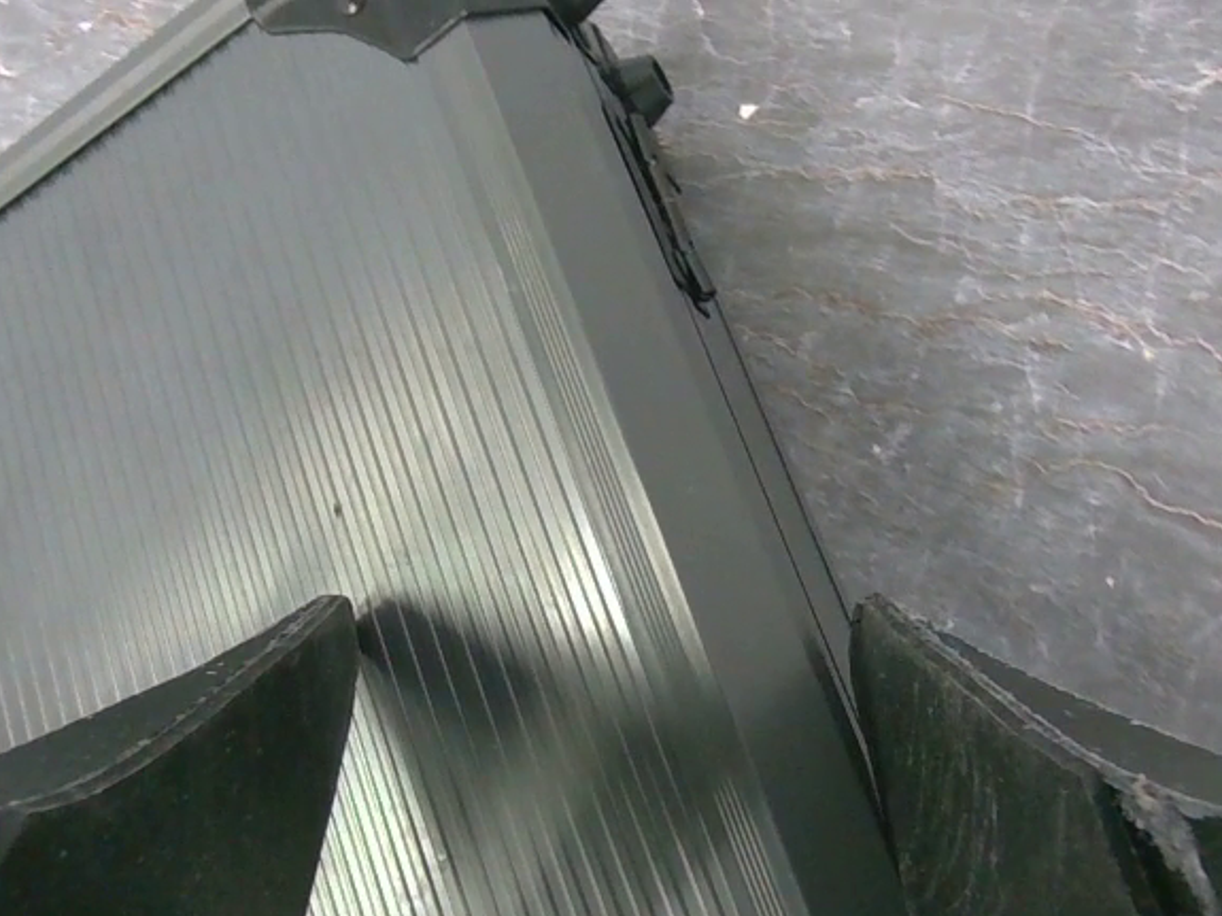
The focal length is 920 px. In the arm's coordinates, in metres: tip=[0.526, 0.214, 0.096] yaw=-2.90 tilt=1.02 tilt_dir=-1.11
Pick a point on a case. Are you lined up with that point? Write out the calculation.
Case: pixel (290, 349)
Where the gripper would land if lowered straight down: (604, 610)
Error right in the picture ≈ -0.056 m
Error up in the picture ≈ 0.046 m
Picture right, in the arm's axes = (cos(yaw), sin(yaw)) = (cos(-2.90), sin(-2.90)) = (-0.971, -0.239)
Picture up, in the arm's axes = (-sin(yaw), cos(yaw)) = (0.239, -0.971)
Move = error right × picture right + error up × picture up = -0.056 × (-0.971, -0.239) + 0.046 × (0.239, -0.971) = (0.065, -0.031) m
Target = tip + move = (0.526, 0.214) + (0.065, -0.031) = (0.591, 0.183) m
Length of the move = √(0.065² + (-0.031)²) = 0.072 m
Lined up (within 0.02 m)? 0.072 ≥ 0.02, so no
